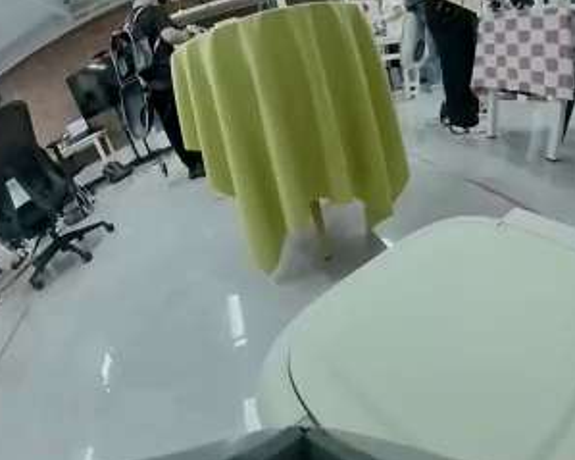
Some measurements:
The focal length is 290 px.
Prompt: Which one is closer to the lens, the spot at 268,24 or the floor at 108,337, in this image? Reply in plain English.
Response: For the spot at 268,24 versus the floor at 108,337, closer to the camera is the spot at 268,24.

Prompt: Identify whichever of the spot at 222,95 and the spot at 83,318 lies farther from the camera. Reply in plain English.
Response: Out of the spot at 222,95 and the spot at 83,318, the one further from the camera is the spot at 83,318.

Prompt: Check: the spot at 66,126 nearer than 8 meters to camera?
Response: yes

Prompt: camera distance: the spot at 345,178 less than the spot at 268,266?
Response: yes

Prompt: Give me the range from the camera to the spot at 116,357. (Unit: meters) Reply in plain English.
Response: From where the picture was taken, the spot at 116,357 is about 0.836 meters away.

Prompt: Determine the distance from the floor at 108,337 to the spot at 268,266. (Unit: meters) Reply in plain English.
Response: The floor at 108,337 and the spot at 268,266 are 0.664 meters apart.

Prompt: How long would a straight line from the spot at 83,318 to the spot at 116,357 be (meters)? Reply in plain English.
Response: In the real scene, the spot at 83,318 and the spot at 116,357 are separated by 0.427 meters, point to point.

